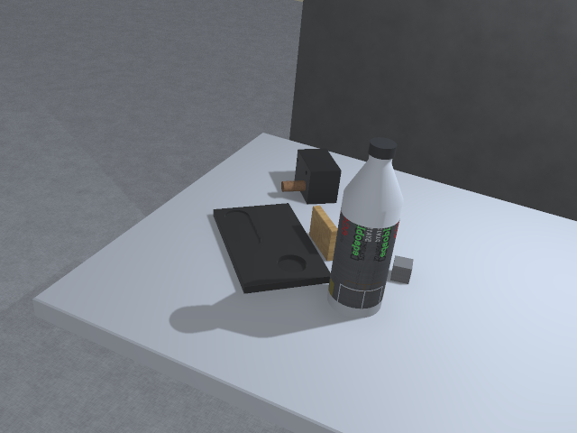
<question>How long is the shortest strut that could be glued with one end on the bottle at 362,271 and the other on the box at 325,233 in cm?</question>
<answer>5.1</answer>
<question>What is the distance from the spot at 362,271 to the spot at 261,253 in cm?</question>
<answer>17.2</answer>
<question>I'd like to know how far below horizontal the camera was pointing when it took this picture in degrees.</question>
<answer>31</answer>
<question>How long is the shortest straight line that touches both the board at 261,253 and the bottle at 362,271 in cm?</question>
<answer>0.8</answer>
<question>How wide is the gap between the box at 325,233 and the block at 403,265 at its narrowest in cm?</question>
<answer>8.0</answer>
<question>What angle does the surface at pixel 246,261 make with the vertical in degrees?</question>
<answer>90</answer>
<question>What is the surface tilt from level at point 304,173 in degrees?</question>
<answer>90</answer>
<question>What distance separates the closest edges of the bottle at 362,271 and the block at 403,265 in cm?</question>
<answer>3.7</answer>
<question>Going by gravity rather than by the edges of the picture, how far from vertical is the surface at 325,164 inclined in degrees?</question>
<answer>90</answer>
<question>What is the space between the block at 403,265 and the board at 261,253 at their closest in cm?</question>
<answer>8.3</answer>
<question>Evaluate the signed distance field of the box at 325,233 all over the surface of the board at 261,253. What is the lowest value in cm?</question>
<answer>0.8</answer>
